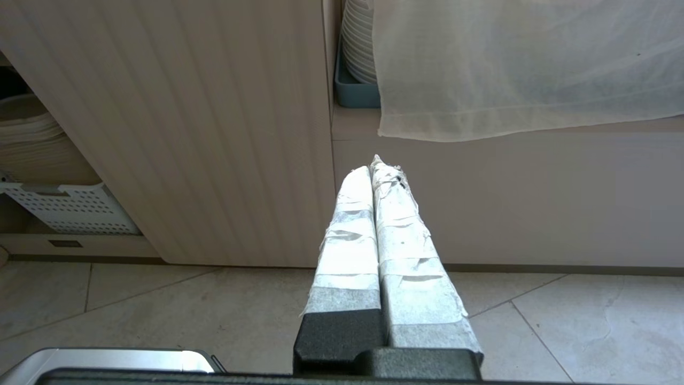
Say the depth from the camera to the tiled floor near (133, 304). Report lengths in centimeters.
I'd say 76.7 cm.

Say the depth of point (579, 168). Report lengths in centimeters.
I'd say 52.3 cm.

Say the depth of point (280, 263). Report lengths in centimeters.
I'd say 75.6 cm.

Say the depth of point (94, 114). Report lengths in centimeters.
I'd say 48.2 cm.

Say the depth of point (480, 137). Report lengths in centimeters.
I'd say 47.4 cm.

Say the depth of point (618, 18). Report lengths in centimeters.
I'd say 41.5 cm.

